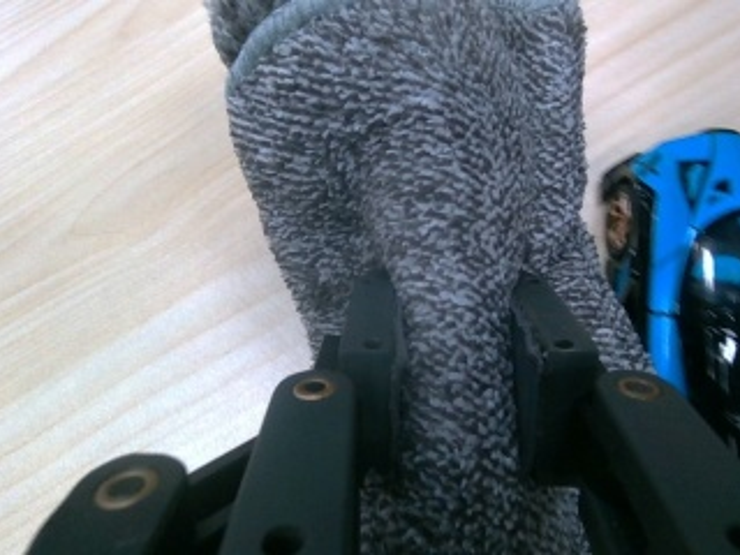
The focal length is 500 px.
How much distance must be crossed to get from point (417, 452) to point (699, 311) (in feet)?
0.288

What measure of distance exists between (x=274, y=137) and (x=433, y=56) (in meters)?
0.032

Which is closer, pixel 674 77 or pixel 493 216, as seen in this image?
pixel 493 216

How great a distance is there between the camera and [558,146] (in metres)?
0.094

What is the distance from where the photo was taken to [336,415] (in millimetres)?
65

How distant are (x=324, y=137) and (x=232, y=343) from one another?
3.47 inches

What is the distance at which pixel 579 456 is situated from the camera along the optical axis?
0.241ft

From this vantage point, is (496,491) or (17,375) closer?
(496,491)

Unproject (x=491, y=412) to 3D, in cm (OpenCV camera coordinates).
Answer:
(2.0, 2.2, 8.1)

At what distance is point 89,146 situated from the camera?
7.19 inches

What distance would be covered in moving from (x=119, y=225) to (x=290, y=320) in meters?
0.068

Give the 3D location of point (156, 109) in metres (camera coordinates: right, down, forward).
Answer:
(-0.077, -0.060, 0.185)

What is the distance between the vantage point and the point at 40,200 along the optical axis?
0.584 feet

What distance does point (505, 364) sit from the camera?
0.272 feet

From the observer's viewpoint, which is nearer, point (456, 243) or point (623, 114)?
point (456, 243)

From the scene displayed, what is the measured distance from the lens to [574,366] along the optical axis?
71 mm

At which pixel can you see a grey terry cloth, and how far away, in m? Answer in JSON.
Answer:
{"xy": [417, 174], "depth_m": 0.087}

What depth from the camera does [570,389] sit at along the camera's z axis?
7.2cm
